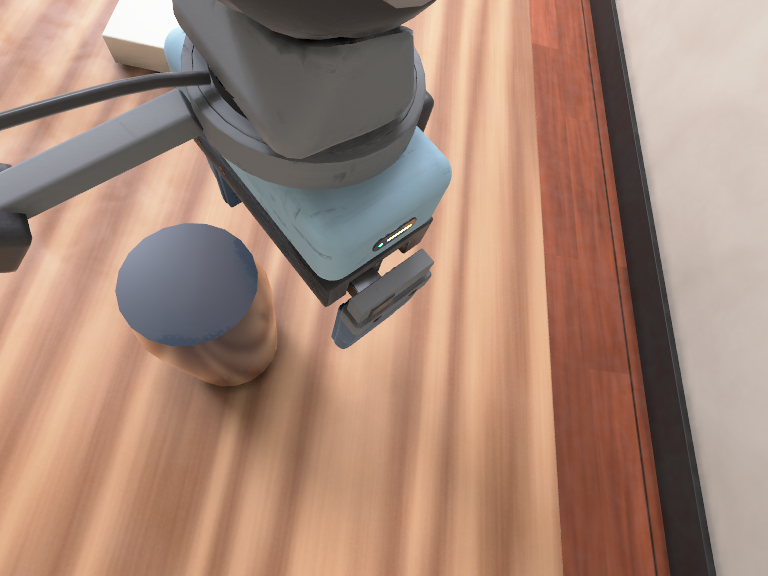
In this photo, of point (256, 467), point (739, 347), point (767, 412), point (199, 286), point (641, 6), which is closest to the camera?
point (199, 286)

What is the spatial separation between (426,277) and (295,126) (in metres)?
0.10

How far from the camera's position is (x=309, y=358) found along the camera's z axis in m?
0.33

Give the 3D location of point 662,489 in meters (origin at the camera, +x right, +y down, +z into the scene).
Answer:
(0.776, 0.561, 1.141)

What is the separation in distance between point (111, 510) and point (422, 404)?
0.23m

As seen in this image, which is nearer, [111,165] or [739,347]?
[111,165]

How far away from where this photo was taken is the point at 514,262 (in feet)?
1.30

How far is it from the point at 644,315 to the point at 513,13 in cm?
110.6

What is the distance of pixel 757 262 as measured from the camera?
39.32 inches

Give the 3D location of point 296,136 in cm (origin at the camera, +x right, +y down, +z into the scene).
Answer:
(-2.0, -3.5, 9.4)

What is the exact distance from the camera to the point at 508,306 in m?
0.38

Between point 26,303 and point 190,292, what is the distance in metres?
0.20

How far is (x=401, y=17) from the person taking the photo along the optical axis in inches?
3.07

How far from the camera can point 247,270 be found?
21.1cm

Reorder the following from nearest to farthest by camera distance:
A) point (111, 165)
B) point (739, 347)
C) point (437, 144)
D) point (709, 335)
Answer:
point (111, 165)
point (437, 144)
point (739, 347)
point (709, 335)

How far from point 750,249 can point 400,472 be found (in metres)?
1.17

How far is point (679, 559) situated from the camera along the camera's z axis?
106.0 centimetres

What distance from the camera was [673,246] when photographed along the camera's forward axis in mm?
1254

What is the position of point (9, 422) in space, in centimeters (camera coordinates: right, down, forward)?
(-25.5, 9.1, 27.8)

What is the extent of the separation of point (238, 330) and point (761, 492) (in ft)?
4.06

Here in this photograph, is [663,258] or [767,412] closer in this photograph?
[767,412]

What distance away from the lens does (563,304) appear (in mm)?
1313

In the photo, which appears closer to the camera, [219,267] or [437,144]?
[219,267]
